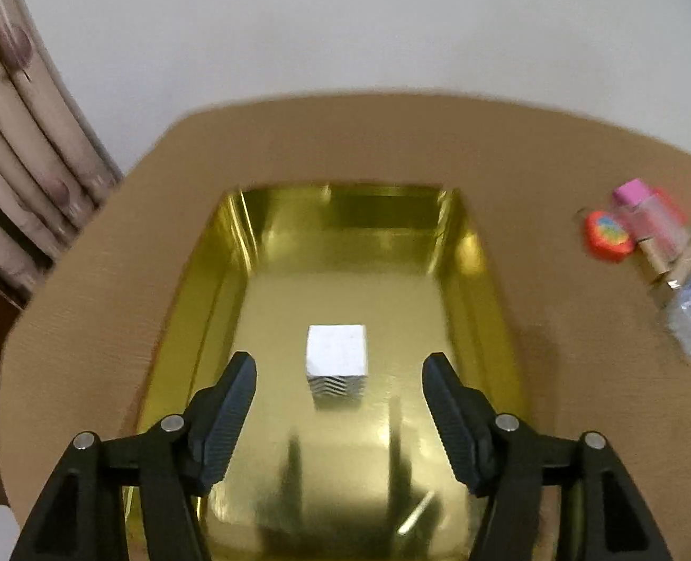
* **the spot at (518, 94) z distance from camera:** 383 mm
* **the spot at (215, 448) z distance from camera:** 75 mm
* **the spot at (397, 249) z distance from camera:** 242 mm
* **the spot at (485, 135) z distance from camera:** 324 mm
